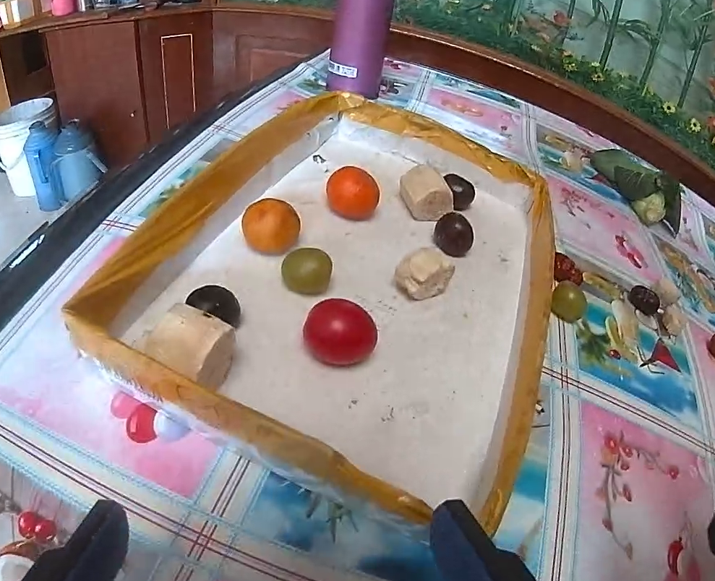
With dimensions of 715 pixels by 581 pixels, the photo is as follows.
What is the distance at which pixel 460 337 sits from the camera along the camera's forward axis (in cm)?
23.4

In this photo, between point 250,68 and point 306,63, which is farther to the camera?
point 250,68

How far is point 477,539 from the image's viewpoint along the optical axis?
85mm

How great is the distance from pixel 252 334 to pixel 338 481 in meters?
0.10

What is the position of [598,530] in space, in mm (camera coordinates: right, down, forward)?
(123, 105, 169)

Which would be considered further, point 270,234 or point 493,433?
point 270,234

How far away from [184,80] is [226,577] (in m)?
1.53

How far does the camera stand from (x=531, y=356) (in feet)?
0.65

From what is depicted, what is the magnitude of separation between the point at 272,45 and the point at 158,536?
1437 millimetres

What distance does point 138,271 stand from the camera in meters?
0.19

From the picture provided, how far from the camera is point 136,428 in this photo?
0.16 m

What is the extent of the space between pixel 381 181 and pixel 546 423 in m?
0.21

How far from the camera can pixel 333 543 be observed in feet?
0.47

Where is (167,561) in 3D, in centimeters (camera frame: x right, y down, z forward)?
(-6.4, 9.2, 12.1)

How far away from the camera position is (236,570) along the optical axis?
0.13 meters

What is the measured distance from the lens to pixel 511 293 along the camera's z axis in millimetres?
272

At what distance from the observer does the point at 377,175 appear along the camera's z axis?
340 millimetres

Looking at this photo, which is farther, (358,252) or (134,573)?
(358,252)

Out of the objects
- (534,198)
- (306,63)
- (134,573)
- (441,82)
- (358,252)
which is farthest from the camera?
(441,82)

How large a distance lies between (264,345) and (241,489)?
7.3 cm

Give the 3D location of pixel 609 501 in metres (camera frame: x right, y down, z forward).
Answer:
(0.134, 0.096, 0.182)

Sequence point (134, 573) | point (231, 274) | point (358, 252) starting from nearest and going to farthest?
point (134, 573)
point (231, 274)
point (358, 252)

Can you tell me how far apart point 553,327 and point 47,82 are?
7.208 feet
